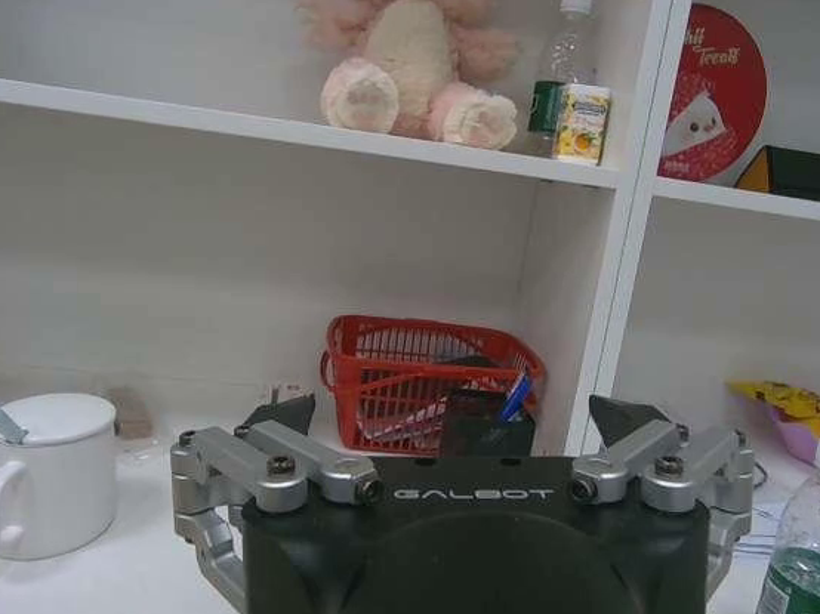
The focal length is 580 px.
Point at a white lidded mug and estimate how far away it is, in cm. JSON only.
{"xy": [42, 469], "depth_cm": 41.5}
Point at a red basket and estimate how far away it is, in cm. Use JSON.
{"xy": [429, 380], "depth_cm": 63.1}
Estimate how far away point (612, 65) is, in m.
0.596
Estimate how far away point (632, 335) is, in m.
0.860
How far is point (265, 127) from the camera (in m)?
0.502
